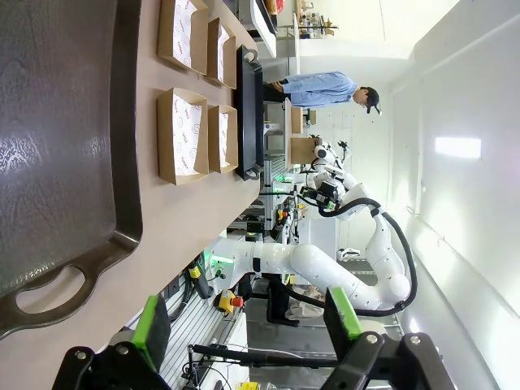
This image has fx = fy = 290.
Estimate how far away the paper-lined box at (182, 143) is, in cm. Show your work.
Physical span ~ 15.7 cm
Edge pixels: (181, 88), (183, 183)
Span in the image = sqrt((183 - 181)**2 + (183 - 88)**2) = 95 px
Distance = focal length * physical span / span in the image = 290 * 15.7 / 95 = 47.9 cm
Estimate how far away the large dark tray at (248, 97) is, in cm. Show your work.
Physical span ~ 40.0 cm
Edge pixels: (248, 49), (249, 178)
Span in the image = sqrt((249 - 248)**2 + (178 - 49)**2) = 129 px
Distance = focal length * physical span / span in the image = 290 * 40.0 / 129 = 89.9 cm
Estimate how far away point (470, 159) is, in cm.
246.1
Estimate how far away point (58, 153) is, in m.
0.231
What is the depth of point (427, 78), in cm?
338.1
